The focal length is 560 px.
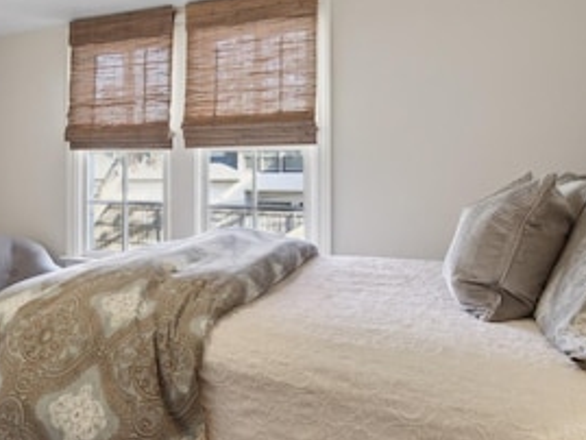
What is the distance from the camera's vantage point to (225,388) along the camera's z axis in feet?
4.67

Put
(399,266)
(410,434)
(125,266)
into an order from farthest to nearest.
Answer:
1. (399,266)
2. (125,266)
3. (410,434)

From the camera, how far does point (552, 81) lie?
2876 mm

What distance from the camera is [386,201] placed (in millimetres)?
3090

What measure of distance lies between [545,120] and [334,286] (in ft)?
4.65

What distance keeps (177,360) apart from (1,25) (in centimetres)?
309

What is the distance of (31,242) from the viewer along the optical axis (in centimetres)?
344

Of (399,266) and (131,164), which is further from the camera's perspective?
(131,164)

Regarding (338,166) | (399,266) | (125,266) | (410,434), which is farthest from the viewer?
(338,166)

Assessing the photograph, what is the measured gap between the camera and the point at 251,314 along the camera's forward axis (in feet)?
5.37

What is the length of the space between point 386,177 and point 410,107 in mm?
370

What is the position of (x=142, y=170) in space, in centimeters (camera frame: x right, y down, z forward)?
(-99, -32, 349)

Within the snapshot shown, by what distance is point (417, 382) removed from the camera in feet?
4.43

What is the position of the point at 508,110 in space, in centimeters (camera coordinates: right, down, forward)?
(95, -53, 292)

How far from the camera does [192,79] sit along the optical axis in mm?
3235

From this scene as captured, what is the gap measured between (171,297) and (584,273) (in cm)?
99

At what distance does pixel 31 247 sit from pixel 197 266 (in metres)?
2.12

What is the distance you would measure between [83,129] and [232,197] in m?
1.09

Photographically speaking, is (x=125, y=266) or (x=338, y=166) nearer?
(x=125, y=266)

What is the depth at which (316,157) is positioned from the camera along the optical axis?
3.17m

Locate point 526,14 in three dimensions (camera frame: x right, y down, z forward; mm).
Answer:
(1021, -969, 2874)

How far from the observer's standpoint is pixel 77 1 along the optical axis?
10.2ft

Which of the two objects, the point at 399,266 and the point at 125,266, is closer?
the point at 125,266
